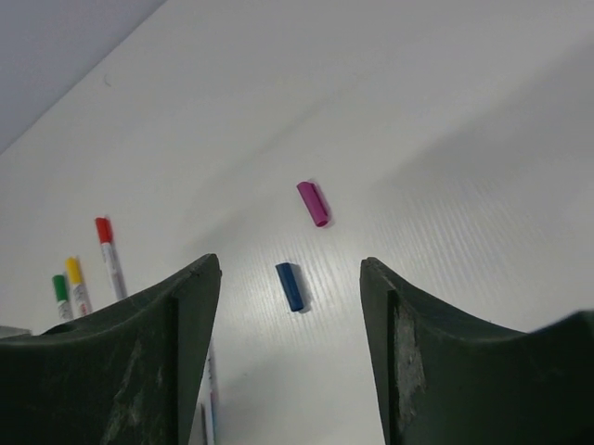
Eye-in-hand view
### In a NumPy image array indexed as img[row, col] with row 0 at the top, is the row index of the blue cap @ <285, 271> smaller than that of the purple cap @ <308, 189>?
no

### When handing tools across in bottom-to-top image order, which of the purple cap @ <308, 189> or the blue cap @ <285, 271> passes over last?
the purple cap

